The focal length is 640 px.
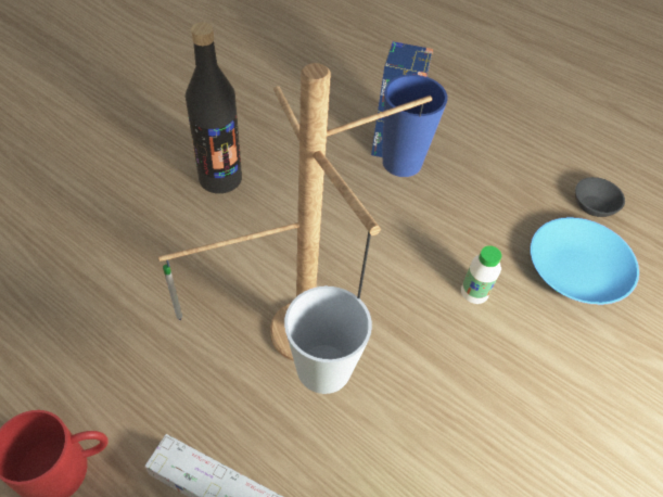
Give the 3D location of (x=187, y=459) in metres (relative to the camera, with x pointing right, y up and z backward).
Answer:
(-0.179, -0.262, -0.784)

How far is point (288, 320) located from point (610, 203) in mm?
740

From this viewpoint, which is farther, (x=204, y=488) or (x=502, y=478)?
(x=502, y=478)

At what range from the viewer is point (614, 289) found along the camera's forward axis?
1.004 m

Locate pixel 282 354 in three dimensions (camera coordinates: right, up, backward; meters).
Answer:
(-0.070, -0.152, -0.909)

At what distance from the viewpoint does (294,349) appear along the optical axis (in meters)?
0.609

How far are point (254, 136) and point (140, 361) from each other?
484mm

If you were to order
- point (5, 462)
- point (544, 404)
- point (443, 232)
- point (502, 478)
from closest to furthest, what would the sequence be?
point (5, 462) → point (502, 478) → point (544, 404) → point (443, 232)

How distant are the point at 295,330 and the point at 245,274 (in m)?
0.357

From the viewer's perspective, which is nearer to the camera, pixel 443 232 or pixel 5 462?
pixel 5 462

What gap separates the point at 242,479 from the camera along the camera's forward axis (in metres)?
0.774

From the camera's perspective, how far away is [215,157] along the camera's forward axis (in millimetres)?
1022

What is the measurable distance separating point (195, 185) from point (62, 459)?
0.523 m

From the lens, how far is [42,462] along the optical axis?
802mm

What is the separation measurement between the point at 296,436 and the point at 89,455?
265mm

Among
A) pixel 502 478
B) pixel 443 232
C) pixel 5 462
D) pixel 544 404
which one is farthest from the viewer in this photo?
pixel 443 232

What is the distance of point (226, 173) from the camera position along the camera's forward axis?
1.057m

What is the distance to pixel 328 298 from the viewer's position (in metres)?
0.654

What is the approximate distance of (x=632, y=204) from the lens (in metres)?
1.130

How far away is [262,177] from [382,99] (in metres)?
0.249

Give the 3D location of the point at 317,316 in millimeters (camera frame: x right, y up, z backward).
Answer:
(-15, -72, -673)

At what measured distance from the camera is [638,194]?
3.756 ft
